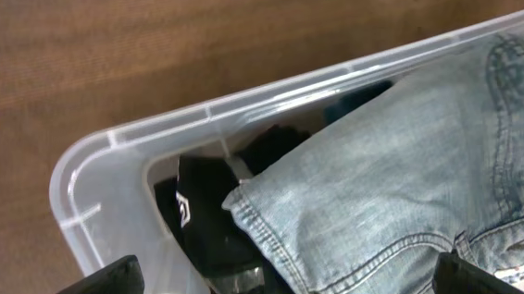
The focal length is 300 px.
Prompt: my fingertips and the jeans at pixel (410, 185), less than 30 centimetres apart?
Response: yes

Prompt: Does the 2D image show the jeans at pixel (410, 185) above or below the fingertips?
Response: above

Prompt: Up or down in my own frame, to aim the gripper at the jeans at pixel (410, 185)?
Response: down

